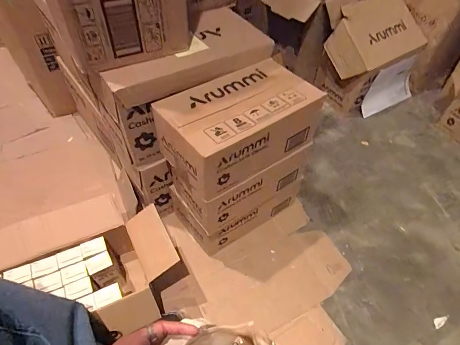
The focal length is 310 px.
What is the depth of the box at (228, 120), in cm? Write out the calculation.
Edge pixels: (169, 163), (311, 84)
Physical size ≈ 33.8 cm
Apparent size = √((311 - 169)² + (163 - 84)²) = 162 px
Depth = focal length × physical size / apparent size = 310 × 33.8 / 162 = 64.7 cm
